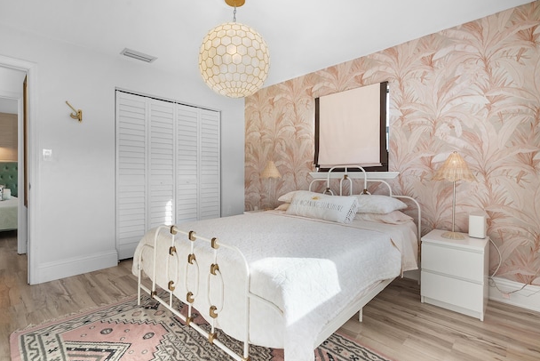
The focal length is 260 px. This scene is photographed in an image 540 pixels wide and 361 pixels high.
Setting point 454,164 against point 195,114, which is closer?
point 454,164

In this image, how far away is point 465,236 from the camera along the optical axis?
239cm

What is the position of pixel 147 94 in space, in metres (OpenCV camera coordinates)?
(-1.68, -1.18, 3.62)

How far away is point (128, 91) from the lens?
345cm

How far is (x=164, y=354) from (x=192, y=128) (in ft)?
10.4

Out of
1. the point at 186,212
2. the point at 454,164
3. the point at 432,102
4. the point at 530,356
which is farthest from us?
the point at 186,212

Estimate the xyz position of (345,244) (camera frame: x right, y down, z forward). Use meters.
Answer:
(0.51, 0.43, 1.79)

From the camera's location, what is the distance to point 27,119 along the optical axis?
2.81m

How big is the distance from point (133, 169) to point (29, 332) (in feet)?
6.78

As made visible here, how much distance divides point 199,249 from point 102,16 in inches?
95.1

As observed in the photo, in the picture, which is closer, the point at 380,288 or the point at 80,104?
the point at 380,288

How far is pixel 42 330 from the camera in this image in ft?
6.18

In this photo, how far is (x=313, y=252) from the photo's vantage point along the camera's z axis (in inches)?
63.8

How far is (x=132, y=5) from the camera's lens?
2308 mm

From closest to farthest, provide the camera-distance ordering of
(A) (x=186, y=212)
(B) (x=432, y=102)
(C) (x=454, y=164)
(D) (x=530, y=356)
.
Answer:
(D) (x=530, y=356) → (C) (x=454, y=164) → (B) (x=432, y=102) → (A) (x=186, y=212)

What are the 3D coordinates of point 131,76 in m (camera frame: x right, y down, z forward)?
(-1.82, -1.35, 3.43)

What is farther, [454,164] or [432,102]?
[432,102]

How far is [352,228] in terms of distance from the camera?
7.55 feet

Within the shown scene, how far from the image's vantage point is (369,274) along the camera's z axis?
1.82m

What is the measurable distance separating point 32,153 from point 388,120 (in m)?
3.90

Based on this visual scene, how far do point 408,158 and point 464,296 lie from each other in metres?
1.42

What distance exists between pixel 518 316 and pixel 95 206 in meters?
4.28

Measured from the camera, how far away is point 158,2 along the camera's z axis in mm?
2258
